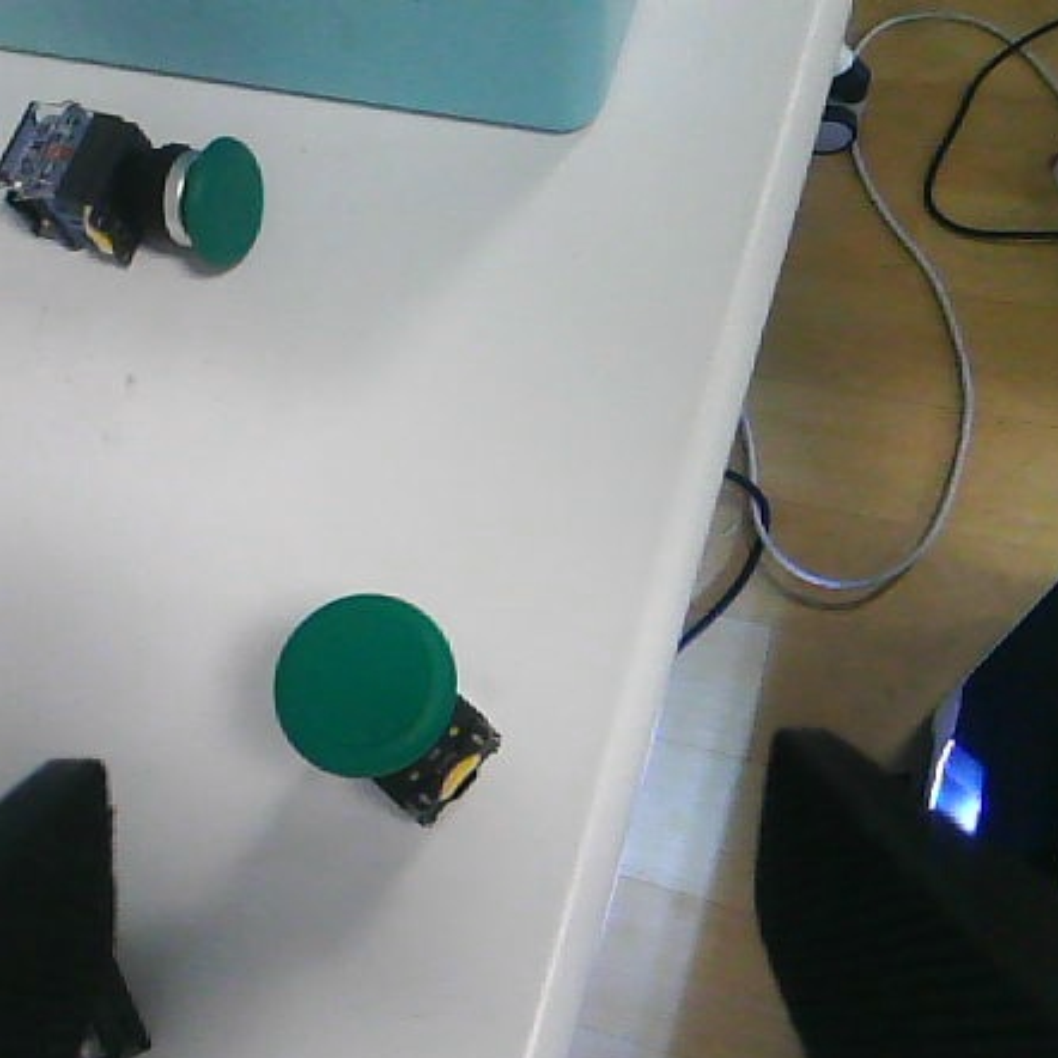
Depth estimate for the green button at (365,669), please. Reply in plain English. Along the camera's viewing axis, the green button at (365,669) is 23.9 centimetres out.
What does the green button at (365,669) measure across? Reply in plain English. The width across the green button at (365,669) works out to 3.7 centimetres.
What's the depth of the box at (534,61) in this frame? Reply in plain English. The range from the camera to the box at (534,61) is 33.6 centimetres.
